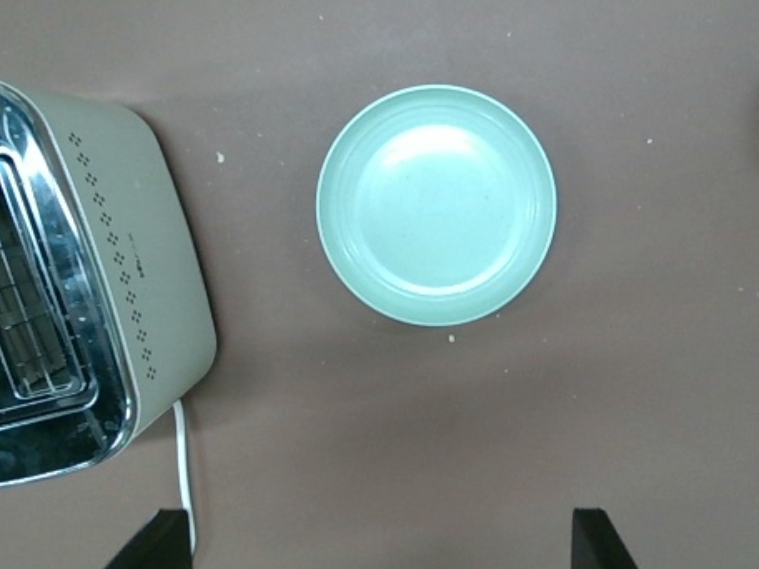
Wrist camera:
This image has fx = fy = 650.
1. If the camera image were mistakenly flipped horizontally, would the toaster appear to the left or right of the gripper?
right
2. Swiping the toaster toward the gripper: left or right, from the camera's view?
right
